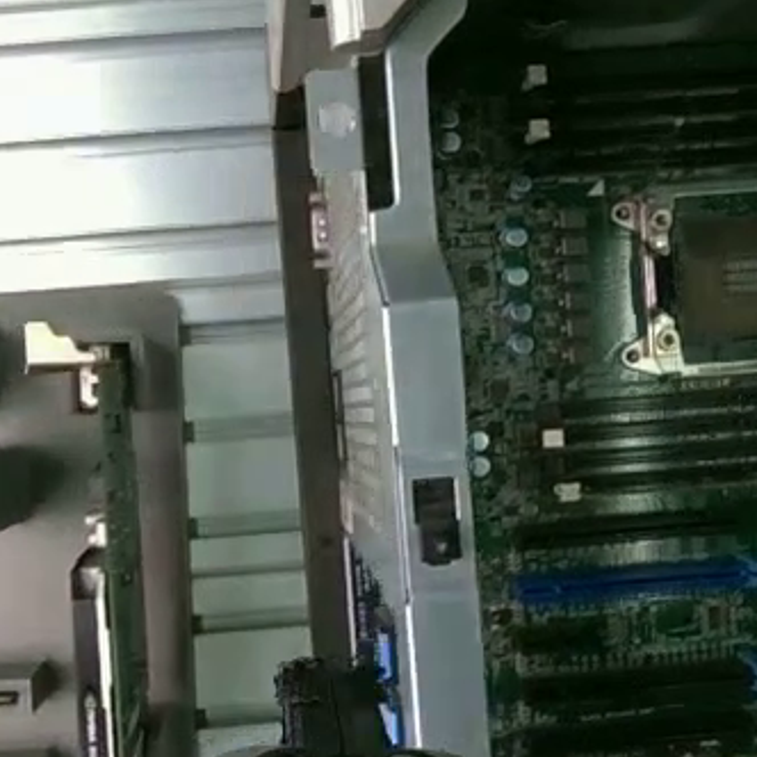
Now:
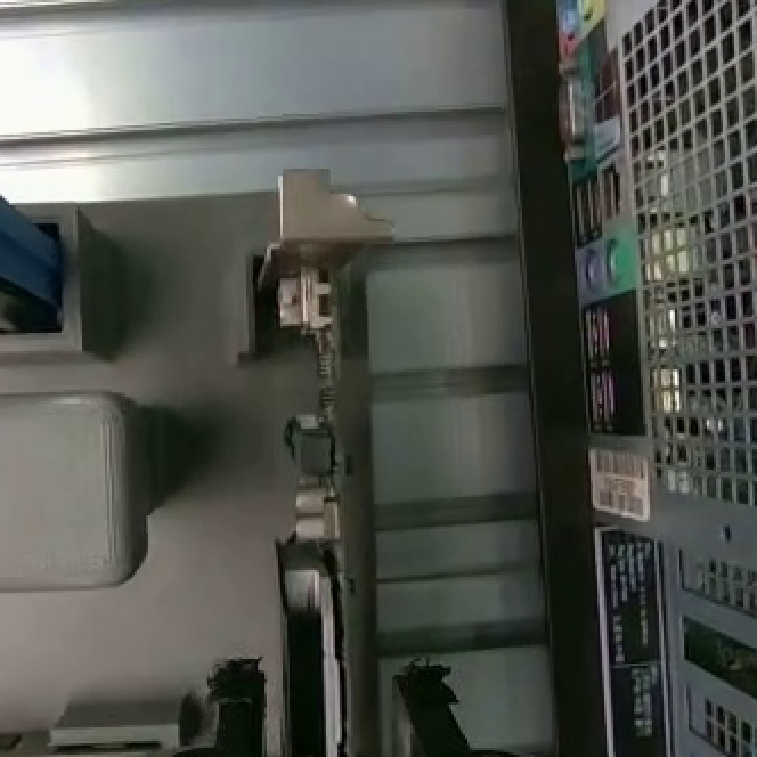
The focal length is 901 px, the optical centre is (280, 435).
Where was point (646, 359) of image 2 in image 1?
[345, 419]
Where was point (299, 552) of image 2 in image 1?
[92, 555]
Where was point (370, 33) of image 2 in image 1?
[182, 167]
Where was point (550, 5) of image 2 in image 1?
[307, 151]
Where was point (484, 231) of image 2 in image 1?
[268, 315]
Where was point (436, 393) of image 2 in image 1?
[233, 435]
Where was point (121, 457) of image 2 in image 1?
out of view
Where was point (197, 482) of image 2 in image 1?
[53, 502]
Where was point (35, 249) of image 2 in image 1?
out of view
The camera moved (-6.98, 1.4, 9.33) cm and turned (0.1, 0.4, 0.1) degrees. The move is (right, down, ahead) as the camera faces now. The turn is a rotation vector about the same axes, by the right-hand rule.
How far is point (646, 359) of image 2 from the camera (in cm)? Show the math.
In image 1: (345, 419)
Lens distortion: small
With the camera's turn undone = (345, 419) rotated by (-0.1, -0.4, -0.1) degrees = (339, 420)
Parallax in x = 339 - 646 = -307 px
Pixels from centre = 339 - 280 = 59 px
Depth = (focal length * move right - pixels from centre * move ahead) / parallax = (901 * (-6.98) - 59 * 9.33) / (-307) = (-6288.98 - 550.47) / (-307) = -6839.45 / (-307) = 22.3 cm
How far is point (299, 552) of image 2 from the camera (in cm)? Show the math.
In image 1: (92, 555)
Lens distortion: small
With the camera's turn undone = (92, 555) rotated by (-0.1, -0.4, -0.1) degrees = (86, 557)
Parallax in x = 86 - 299 = -213 px
Pixels from centre = 86 - 280 = -194 px
Depth = (focal length * move right - pixels from centre * move ahead) / parallax = (901 * (-6.98) - (-194) * 9.33) / (-213) = (-6288.98 - (-1810.02)) / (-213) = -4478.96 / (-213) = 21.0 cm
